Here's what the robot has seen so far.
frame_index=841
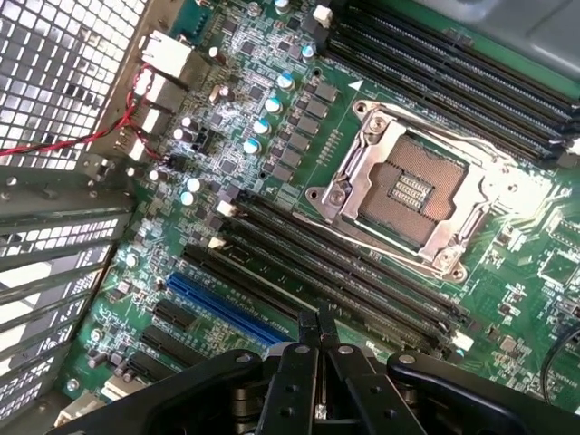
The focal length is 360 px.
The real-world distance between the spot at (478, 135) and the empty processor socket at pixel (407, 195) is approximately 1.9 inches.
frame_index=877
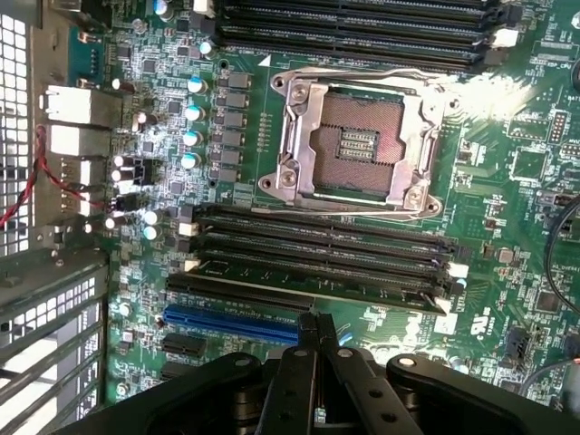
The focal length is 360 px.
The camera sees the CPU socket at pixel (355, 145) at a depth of 7.7 inches.
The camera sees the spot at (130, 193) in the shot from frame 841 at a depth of 8.9 inches.
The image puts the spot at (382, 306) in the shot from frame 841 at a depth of 8.1 inches.
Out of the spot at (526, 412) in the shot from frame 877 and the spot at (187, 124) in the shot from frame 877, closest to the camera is the spot at (526, 412) in the shot from frame 877.
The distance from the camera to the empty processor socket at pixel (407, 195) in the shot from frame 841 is 8.0 inches.
